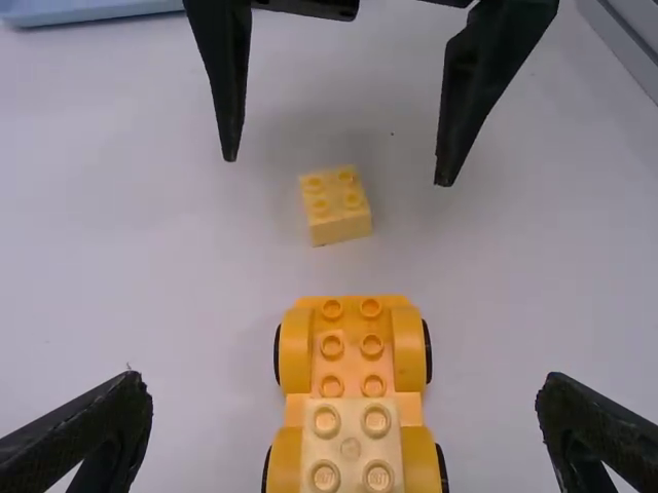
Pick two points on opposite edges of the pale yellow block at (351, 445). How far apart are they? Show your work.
Actual span ≈ 3.1 cm
Endpoints: (301, 445), (401, 445)
Span in the image = 401 - 301 = 100 px
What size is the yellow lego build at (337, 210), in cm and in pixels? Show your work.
Actual span ≈ 3.9 cm
Endpoints: (329, 170), (343, 239)
Span in the image = √((343 - 329)² + (239 - 170)²) = 70 px
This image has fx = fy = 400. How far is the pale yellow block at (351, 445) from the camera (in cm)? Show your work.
Distance = focal length · actual span / span in the image = 400 · 3.1 / 100 = 12.4 cm
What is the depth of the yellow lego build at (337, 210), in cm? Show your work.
Distance = focal length · actual span / span in the image = 400 · 3.9 / 70 = 22.3 cm
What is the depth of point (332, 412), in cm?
12.9
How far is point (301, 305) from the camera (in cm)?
17.2
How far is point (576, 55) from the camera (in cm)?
29.6
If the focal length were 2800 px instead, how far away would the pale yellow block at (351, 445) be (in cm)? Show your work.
Distance = focal length · actual span / span in the image = 2800 · 3.1 / 100 = 86.8 cm
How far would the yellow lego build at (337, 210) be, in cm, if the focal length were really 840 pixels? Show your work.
Distance = focal length · actual span / span in the image = 840 · 3.9 / 70 = 46.8 cm
